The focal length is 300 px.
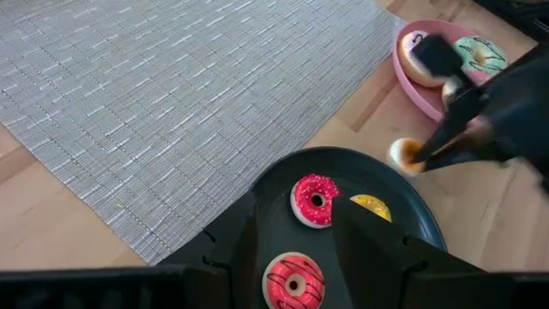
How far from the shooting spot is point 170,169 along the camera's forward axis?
29.0 cm

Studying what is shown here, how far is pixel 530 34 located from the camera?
57.4 cm

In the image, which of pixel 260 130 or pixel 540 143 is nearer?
pixel 540 143

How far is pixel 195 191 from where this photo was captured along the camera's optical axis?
0.287 m

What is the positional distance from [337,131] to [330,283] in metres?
0.174

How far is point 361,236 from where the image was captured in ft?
0.269

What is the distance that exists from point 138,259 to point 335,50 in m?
0.365

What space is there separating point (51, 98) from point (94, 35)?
96mm

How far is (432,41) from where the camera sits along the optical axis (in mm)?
278

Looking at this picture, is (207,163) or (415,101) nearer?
(207,163)

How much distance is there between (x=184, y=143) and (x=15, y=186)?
14.3cm

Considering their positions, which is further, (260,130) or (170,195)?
(260,130)

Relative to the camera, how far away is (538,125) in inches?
8.56

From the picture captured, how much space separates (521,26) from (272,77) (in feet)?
1.762

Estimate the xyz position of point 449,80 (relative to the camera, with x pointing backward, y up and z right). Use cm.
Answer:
(-30.0, 7.3, 17.3)

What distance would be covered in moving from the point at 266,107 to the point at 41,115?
0.736ft

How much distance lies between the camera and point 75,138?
280 millimetres

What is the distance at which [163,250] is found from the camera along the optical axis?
256 millimetres

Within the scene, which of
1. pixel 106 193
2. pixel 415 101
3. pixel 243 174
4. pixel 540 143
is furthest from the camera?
pixel 415 101

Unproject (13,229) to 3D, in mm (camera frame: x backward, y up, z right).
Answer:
(-234, -59, -206)

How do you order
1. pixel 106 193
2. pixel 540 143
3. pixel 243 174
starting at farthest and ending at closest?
1. pixel 243 174
2. pixel 106 193
3. pixel 540 143

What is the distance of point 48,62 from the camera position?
1.015ft

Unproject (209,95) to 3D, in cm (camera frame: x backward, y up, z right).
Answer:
(-34.1, 6.6, -7.4)
